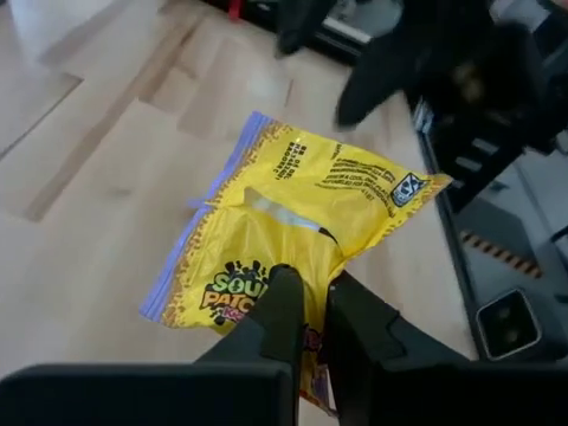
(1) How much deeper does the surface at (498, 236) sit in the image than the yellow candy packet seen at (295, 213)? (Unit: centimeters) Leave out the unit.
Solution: 195.9
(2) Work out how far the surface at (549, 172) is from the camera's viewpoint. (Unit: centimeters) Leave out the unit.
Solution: 268.4
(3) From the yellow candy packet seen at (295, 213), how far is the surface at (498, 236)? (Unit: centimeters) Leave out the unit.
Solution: 227.4
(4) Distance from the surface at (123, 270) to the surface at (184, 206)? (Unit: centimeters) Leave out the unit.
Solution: 6.8
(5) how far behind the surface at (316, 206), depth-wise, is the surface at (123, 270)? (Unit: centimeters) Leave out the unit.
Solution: 10.9
